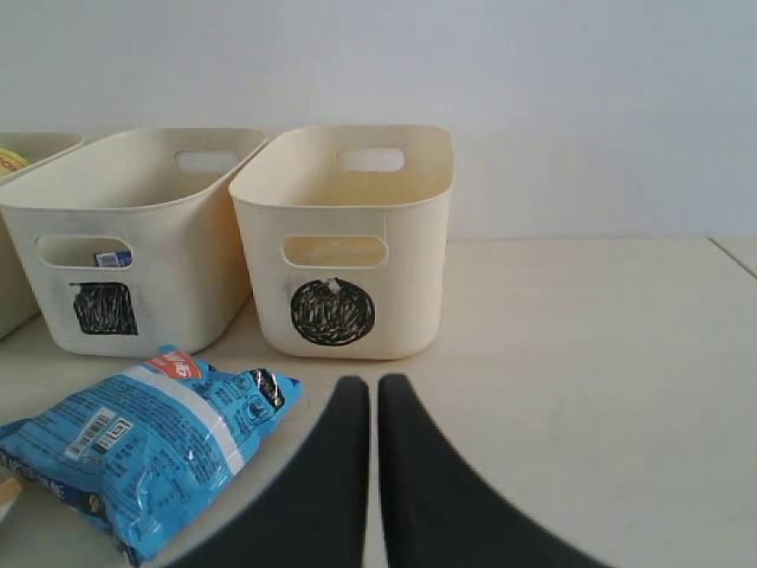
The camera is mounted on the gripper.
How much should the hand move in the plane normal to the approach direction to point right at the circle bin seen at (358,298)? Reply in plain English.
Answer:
In the gripper frame, pointing the fingers straight at the circle bin seen at (358,298) calls for a shift of 0.4 inches to the left and 4.5 inches down.
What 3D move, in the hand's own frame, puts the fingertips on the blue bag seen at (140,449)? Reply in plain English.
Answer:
The fingertips will meet the blue bag seen at (140,449) after a gripper-frame move of 5.1 inches to the left, 5.7 inches down and 6.8 inches forward.
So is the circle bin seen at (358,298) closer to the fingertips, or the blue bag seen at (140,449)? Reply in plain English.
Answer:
Among the circle bin seen at (358,298) and the blue bag seen at (140,449), the end effector's fingertips are closer to the blue bag.
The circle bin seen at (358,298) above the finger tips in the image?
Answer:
Yes.
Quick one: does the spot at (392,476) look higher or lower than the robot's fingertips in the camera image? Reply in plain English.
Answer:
The spot at (392,476) is lower in the camera image.
